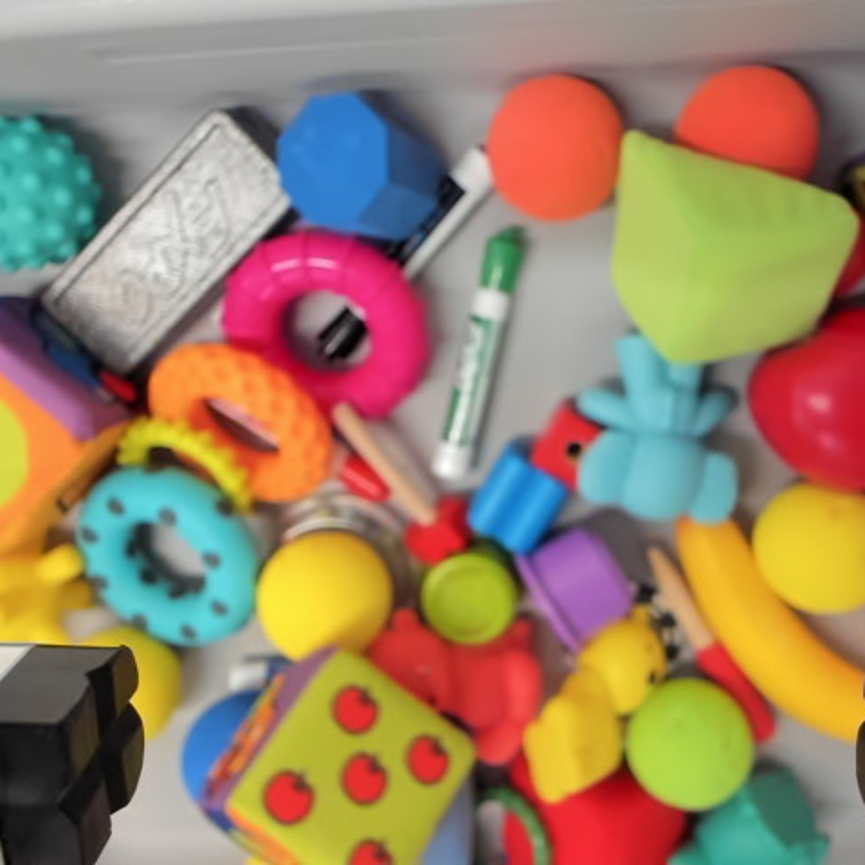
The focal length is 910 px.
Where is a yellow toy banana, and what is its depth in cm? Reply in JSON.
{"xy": [761, 631], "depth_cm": 44.0}
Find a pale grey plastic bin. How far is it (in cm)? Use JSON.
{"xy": [464, 45], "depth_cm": 35.1}
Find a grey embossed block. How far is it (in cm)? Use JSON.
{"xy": [166, 235], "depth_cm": 41.2}
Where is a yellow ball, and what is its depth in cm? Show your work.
Position in the image: (323, 591)
Edge pixels: (256, 601), (392, 585)
Size in the image = sqrt((392 - 256)^2 + (601 - 585)^2) = 137 px
True size ≈ 6.3 cm
Distance = focal length * true size / size in the image = 910 * 6.3 / 137 = 41.8 cm
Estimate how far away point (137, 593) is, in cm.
45.7
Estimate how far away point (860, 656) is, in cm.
47.6
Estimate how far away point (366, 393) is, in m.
0.429
